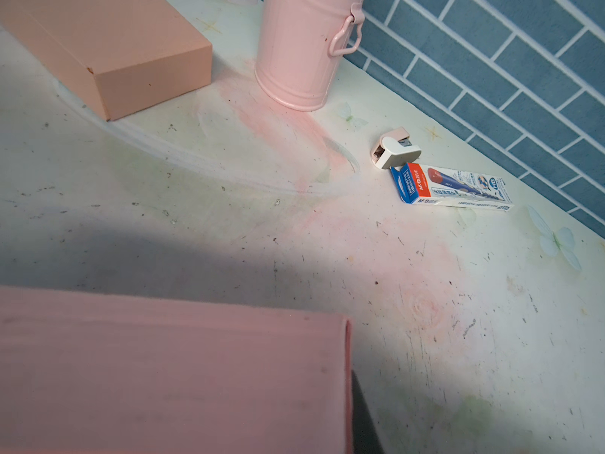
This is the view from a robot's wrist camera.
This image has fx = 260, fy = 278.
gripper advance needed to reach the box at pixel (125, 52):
17.6 cm
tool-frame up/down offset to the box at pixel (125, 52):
11.8 cm up
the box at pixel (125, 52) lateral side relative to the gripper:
Left
